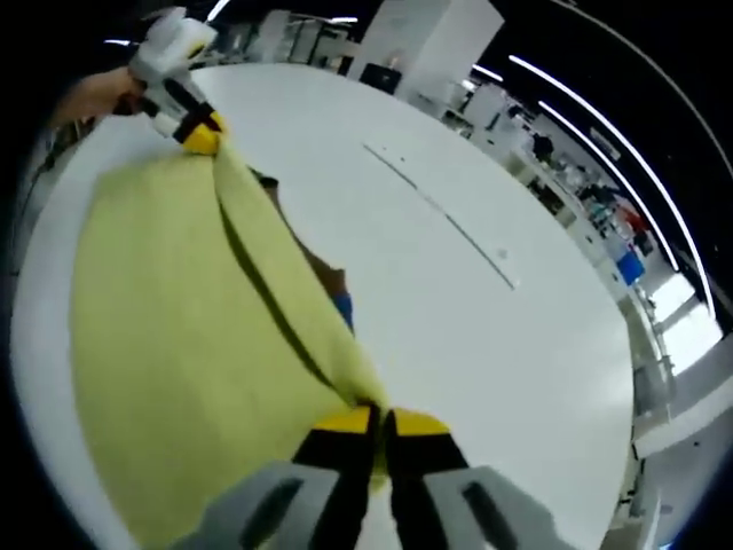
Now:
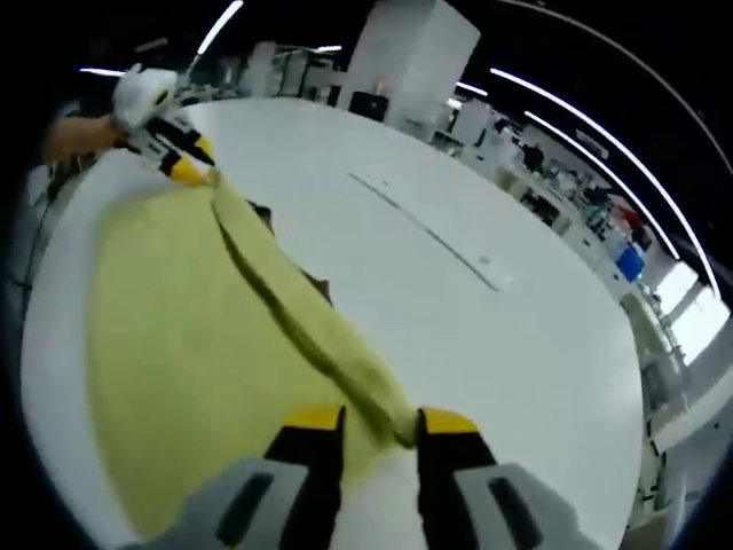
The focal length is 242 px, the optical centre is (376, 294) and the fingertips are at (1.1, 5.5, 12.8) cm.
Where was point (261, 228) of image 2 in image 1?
[266, 203]
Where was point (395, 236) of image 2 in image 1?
[413, 220]
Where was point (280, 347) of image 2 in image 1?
[276, 348]
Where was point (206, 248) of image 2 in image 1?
[202, 224]
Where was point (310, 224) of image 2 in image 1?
[321, 198]
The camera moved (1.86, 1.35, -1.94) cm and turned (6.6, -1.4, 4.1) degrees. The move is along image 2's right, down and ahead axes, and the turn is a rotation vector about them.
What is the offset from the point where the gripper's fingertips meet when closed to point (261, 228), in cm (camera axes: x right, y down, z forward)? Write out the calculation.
Same point in image 1: (266, 203)
Lens distortion: too large to triangulate
Depth by eye ≈ 19.0 cm
Right of the camera ≈ -10.1 cm
Down from the camera ≈ -5.8 cm
Offset = (right, down, depth) − fingertips = (-10.1, -5.8, 19.0) − (1.1, 5.5, 12.8) = (-11.2, -11.3, 6.2) cm
Between the fingers? no
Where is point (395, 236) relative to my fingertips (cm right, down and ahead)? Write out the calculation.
Same point in image 1: (413, 220)
Lens distortion: small
Without the rotation = (413, 220) rotated by (-6.6, 1.4, -4.1) degrees = (414, 247)
Shift in x = 414 − 395 = 19 px
Pixels from centre = 414 − 376 = 38 px
Depth = (focal length × move right − pixels from centre × move ahead) ÷ shift = (242 × 1.86 − 38 × (-1.94)) ÷ 19 = (450.12 − (-73.72)) ÷ 19 = 523.84 ÷ 19 = 27.6 cm
Right of the camera = (x − centre x) × depth ÷ focal length = (395 − 376) × 27.6 ÷ 242 = 2.2 cm
Down from the camera = (y − centre y) × depth ÷ focal length = (236 − 294) × 27.6 ÷ 242 = -6.6 cm
Offset = (right, down, depth) − fingertips = (2.2, -6.6, 27.6) − (1.1, 5.5, 12.8) = (1.1, -12.1, 14.8) cm
Between the fingers? no
